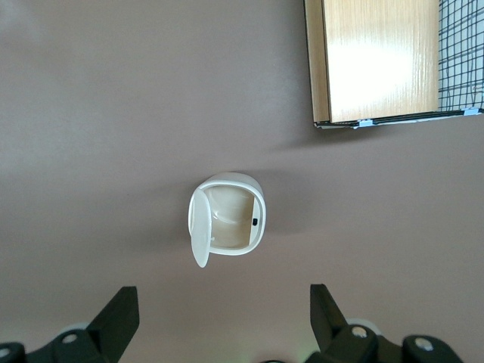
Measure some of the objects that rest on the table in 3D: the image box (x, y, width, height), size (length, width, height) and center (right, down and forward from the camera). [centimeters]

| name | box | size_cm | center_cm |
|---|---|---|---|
| white plastic container | [188, 172, 78, 95] | [14.5, 13.5, 14.1] | [-2.2, 5.1, 56.1] |

